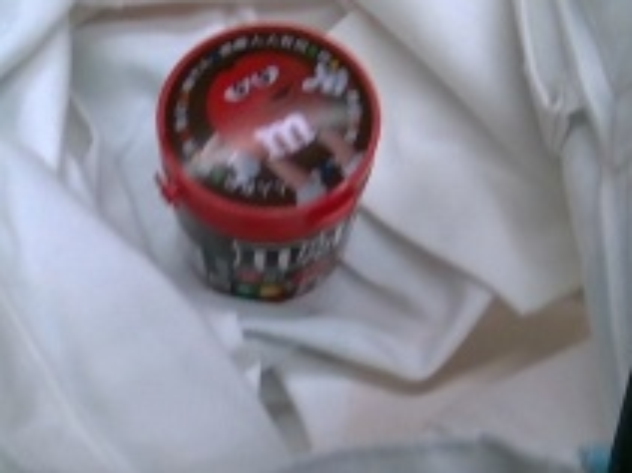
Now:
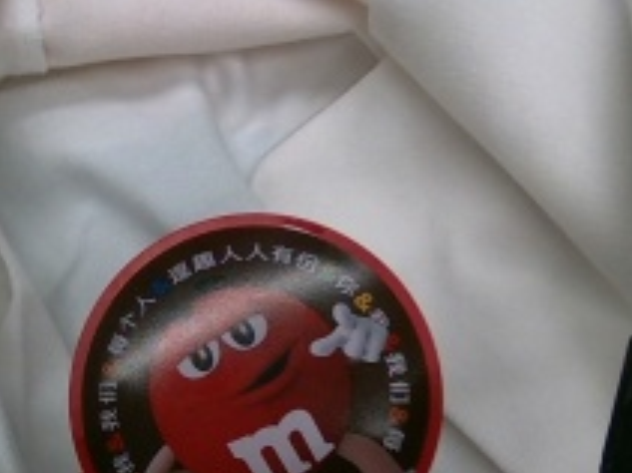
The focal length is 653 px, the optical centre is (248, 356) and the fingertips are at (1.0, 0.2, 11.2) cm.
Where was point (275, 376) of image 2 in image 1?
[282, 97]
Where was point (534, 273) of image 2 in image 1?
[455, 145]
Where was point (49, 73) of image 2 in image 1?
[124, 11]
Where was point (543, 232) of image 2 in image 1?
[458, 115]
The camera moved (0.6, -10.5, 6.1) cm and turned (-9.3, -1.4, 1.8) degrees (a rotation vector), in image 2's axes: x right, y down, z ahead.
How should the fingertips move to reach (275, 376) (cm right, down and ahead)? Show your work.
In image 1: (282, 97)
Lens distortion: small
With the camera's turn undone = (282, 97) rotated by (9.3, 1.4, -1.8) degrees = (291, -37)
Parallax in y = -37 − 376 = -413 px
Pixels from centre = -37 − 356 = -393 px
Depth = (focal length × move down − pixels from centre × move ahead) ÷ parallax = (653 × (-10.5) − (-393) × 6.1) ÷ (-413) = (-6856.5 − (-2397.3)) ÷ (-413) = -4459.2 ÷ (-413) = 10.8 cm
Right of the camera = (x − centre x) × depth ÷ focal length = (275 − 248) × 10.8 ÷ 653 = 0.4 cm
Down from the camera = (y − centre y) × depth ÷ focal length = (376 − 356) × 10.8 ÷ 653 = 0.3 cm
From the fingertips = (right, down, depth) − fingertips = (0.4, 0.3, 10.8) − (1.0, 0.2, 11.2) = (-0.6, 0.1, -0.4) cm
Between the fingers? yes
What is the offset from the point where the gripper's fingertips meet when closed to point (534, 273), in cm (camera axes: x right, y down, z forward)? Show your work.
In image 1: (455, 145)
Lens distortion: small
With the camera's turn undone = (455, 145) rotated by (9.3, 1.4, -1.8) degrees = (479, 10)
Parallax in y = 10 − 273 = -263 px
Pixels from centre = 10 − 356 = -346 px
Depth = (focal length × move down − pixels from centre × move ahead) ÷ parallax = (653 × (-10.5) − (-346) × 6.1) ÷ (-263) = (-6856.5 − (-2110.6)) ÷ (-263) = -4745.9 ÷ (-263) = 18.0 cm
Right of the camera = (x − centre x) × depth ÷ focal length = (534 − 248) × 18.0 ÷ 653 = 7.9 cm
Down from the camera = (y − centre y) × depth ÷ focal length = (273 − 356) × 18.0 ÷ 653 = -2.3 cm
From the fingertips = (right, down, depth) − fingertips = (7.9, -2.3, 18.0) − (1.0, 0.2, 11.2) = (6.9, -2.5, 6.8) cm
Between the fingers? no
